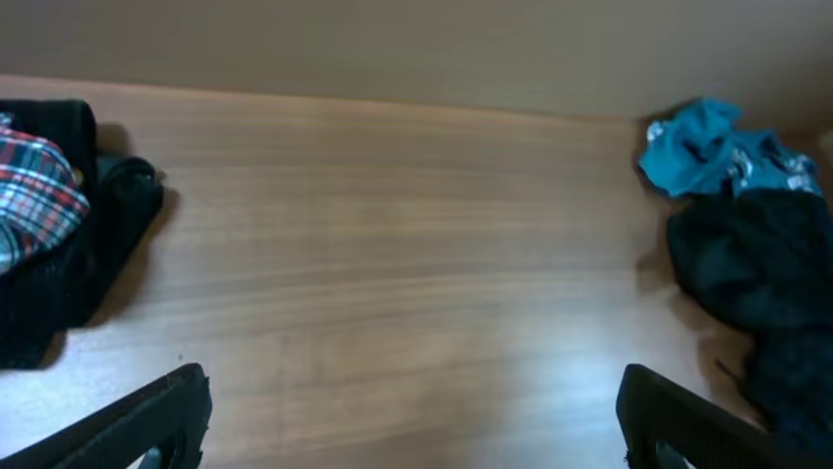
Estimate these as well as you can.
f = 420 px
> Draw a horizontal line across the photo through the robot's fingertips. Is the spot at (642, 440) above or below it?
below
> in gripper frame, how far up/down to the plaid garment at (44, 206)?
down 42 millimeters
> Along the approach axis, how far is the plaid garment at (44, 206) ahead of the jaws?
210 millimeters
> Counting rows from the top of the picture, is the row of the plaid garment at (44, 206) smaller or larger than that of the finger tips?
smaller
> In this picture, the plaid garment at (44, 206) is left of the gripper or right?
left
